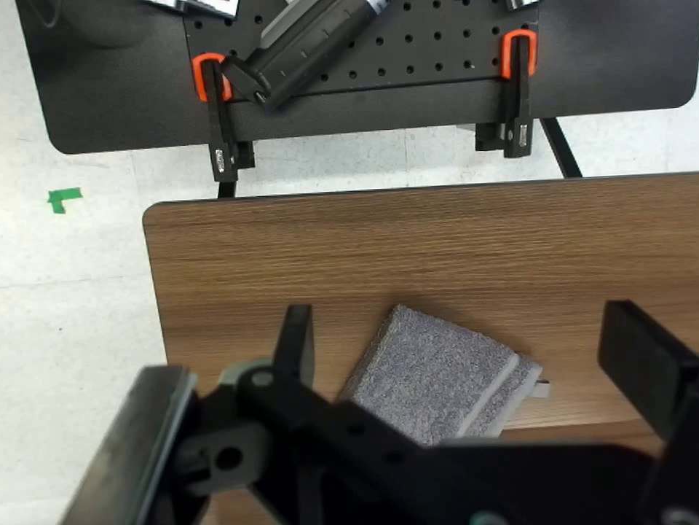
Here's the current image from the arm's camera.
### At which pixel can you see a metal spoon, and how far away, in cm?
metal spoon not visible

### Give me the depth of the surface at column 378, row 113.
about 50.8cm

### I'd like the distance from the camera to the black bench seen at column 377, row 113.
about 50.8cm

